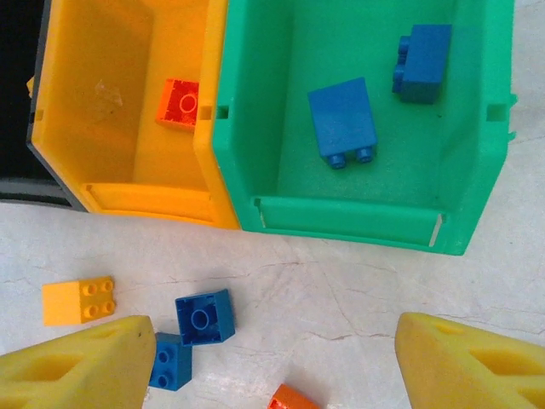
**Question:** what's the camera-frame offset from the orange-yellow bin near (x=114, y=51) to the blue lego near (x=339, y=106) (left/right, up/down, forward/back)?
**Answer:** 14.9 cm right, 5.5 cm down, 5.2 cm back

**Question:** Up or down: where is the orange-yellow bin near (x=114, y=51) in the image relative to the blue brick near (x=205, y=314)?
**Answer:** up

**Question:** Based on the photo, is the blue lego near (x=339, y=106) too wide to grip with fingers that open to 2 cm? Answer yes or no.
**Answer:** yes

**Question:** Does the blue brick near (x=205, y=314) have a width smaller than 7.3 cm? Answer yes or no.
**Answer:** yes

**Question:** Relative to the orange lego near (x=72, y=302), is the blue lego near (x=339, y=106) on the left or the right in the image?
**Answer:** right

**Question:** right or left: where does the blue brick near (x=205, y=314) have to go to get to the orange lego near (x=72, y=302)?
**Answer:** left

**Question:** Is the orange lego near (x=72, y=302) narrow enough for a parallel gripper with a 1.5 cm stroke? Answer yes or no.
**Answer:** no

